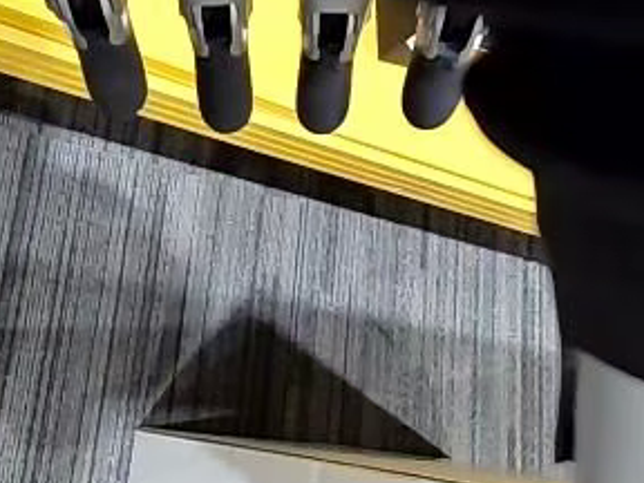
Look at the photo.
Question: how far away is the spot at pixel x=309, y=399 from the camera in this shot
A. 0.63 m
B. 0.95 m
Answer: A

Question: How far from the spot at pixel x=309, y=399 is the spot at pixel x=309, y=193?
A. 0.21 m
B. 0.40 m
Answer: A

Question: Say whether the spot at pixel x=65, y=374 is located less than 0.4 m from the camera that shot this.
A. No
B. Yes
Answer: A

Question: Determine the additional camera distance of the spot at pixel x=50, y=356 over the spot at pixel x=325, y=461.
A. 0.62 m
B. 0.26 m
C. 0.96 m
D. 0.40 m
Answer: B

